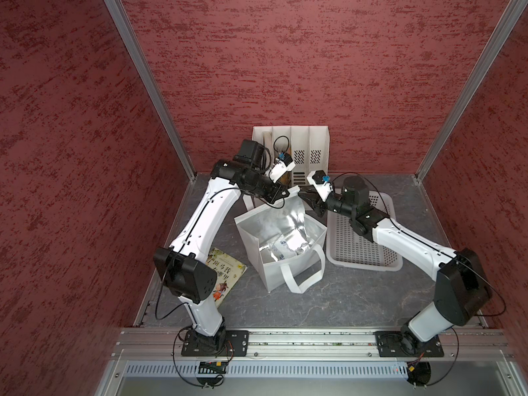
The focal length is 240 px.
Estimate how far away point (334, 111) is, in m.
0.99
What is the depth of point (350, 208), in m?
0.68
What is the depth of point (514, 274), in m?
0.74
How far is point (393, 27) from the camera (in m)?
0.76
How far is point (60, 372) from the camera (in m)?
0.58
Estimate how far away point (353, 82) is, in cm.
89.7
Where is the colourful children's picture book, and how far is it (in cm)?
(229, 271), 90.3 cm
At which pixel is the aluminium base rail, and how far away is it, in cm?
(285, 362), 74.8 cm
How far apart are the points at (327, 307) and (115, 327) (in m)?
0.68
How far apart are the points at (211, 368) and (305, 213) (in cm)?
55.6
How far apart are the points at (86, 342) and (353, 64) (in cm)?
117.8
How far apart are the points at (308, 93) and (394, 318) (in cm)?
87.3
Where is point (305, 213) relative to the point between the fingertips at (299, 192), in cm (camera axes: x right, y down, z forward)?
1.7, 6.7, -1.7
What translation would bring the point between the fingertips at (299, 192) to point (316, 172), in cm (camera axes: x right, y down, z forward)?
4.5, -5.6, -10.8
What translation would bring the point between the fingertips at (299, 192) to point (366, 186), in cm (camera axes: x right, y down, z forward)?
17.1, -1.3, -16.4
